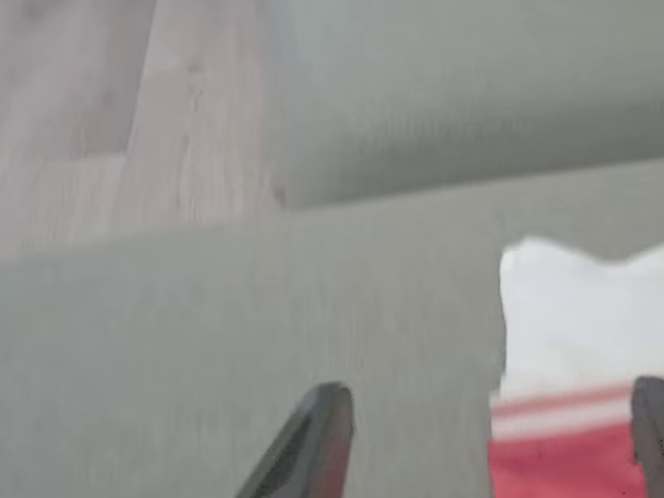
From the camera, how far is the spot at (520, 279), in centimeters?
33.2 cm

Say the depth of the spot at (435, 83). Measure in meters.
0.597 m

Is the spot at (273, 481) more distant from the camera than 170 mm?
No

